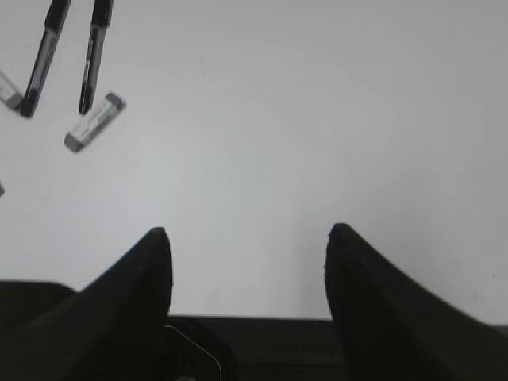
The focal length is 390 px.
With the camera turning rightward, would whatever is at the centre of the current view leave the shot later or earlier than the eraser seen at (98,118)?

later

If you pull the eraser toward the centre of the photo, on which side of it are you, left or right?

right

